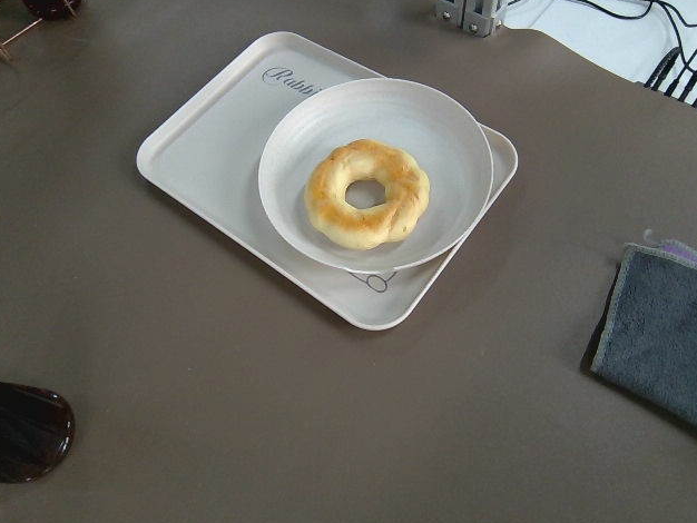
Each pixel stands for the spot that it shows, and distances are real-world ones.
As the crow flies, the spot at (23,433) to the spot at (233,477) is 15.2 cm.
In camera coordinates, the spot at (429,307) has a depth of 40.5 cm.
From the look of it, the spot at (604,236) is 41.8 cm from the camera.
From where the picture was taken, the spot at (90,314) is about 43.0 cm away.
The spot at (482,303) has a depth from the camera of 40.3 cm.
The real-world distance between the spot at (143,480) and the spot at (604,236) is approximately 39.9 cm.
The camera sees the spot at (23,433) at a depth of 36.4 cm.
